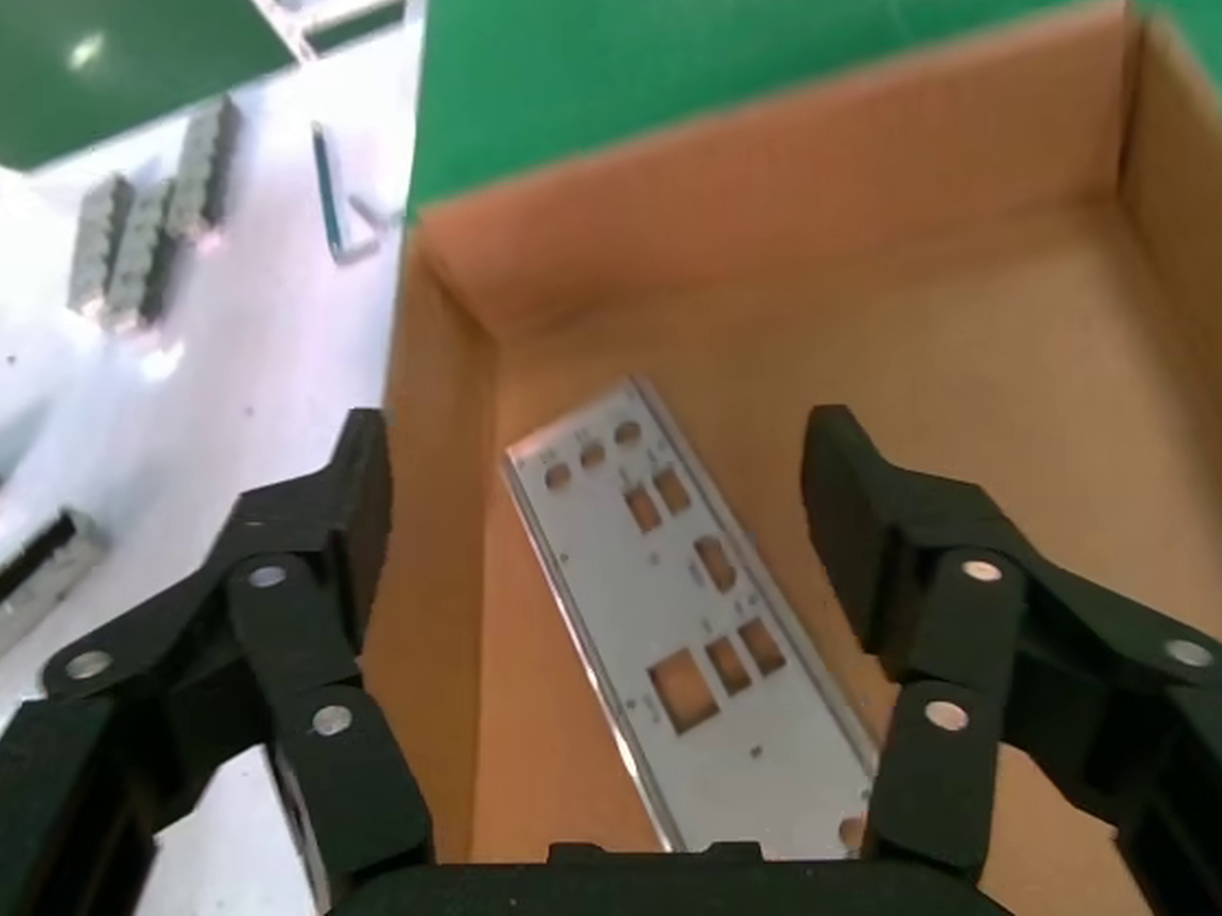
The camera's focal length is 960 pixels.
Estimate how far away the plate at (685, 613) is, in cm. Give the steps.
Physical span ~ 4.8 cm
Opposite edges: (599, 697), (779, 594)
Span in pixels = sqrt((779 - 599)**2 + (697 - 594)**2) = 207 px
Distance = focal length * physical span / span in pixels = 960 * 4.8 / 207 = 22.3 cm
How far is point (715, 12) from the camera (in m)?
0.34
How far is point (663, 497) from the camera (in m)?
0.24
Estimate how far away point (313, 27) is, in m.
1.39
